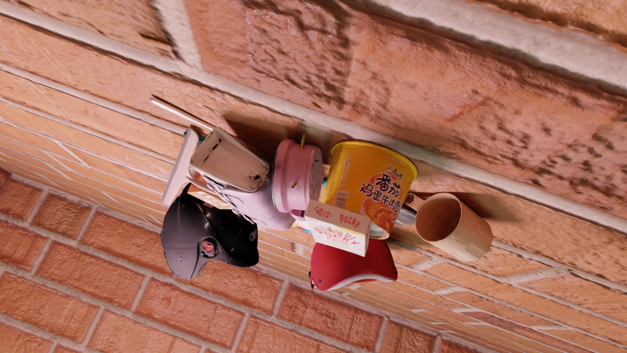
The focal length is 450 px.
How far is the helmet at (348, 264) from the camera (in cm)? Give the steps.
Opposite edges: (309, 273), (396, 268)
True size parallel to the image plane ≈ 21.1 cm
Size in pixels = √((396 − 309)² + (273 − 268)²) = 87 px
Distance from the camera = focal length × true size / size in pixels = 450 × 21.1 / 87 = 109.1 cm
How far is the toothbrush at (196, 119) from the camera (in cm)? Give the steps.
Opposite edges: (149, 98), (244, 143)
True size parallel to the image plane ≈ 18.6 cm
Size in pixels = √((244 − 149)² + (143 − 98)²) = 105 px
Distance from the camera = focal length × true size / size in pixels = 450 × 18.6 / 105 = 79.7 cm
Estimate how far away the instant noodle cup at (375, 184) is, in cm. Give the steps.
Opposite edges: (330, 150), (410, 187)
True size parallel to the image plane ≈ 13.3 cm
Size in pixels = √((410 − 330)² + (187 − 150)²) = 88 px
Distance from the camera = focal length × true size / size in pixels = 450 × 13.3 / 88 = 68.0 cm
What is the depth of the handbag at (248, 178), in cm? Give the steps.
Opposite edges: (199, 147), (293, 223)
True size parallel to the image plane ≈ 21.4 cm
Size in pixels = √((293 − 199)² + (223 − 147)²) = 121 px
Distance from the camera = focal length × true size / size in pixels = 450 × 21.4 / 121 = 79.6 cm
